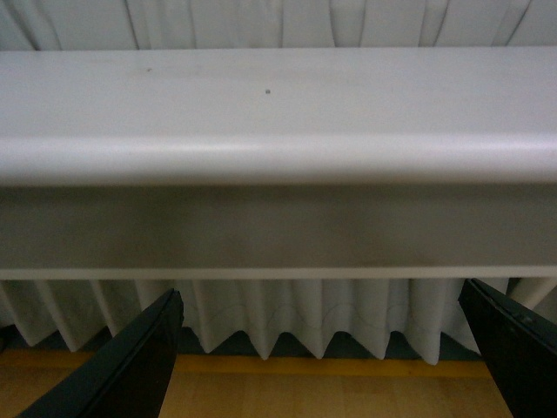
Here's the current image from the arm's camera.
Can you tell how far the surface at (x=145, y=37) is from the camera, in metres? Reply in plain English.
0.523 meters.
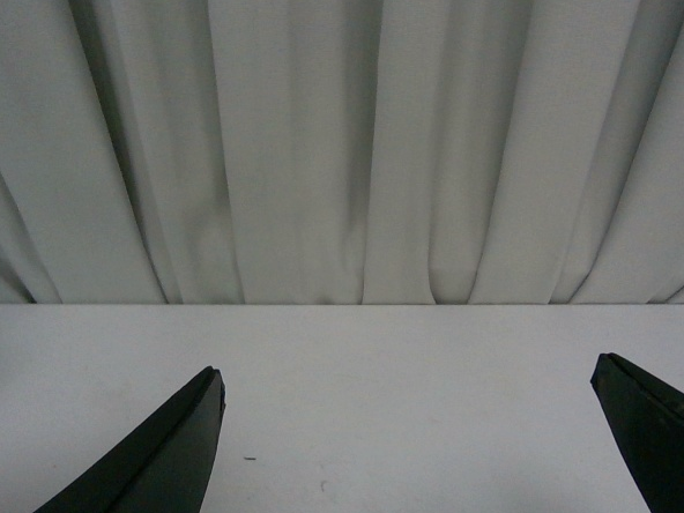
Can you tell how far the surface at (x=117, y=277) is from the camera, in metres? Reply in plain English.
0.555 meters.
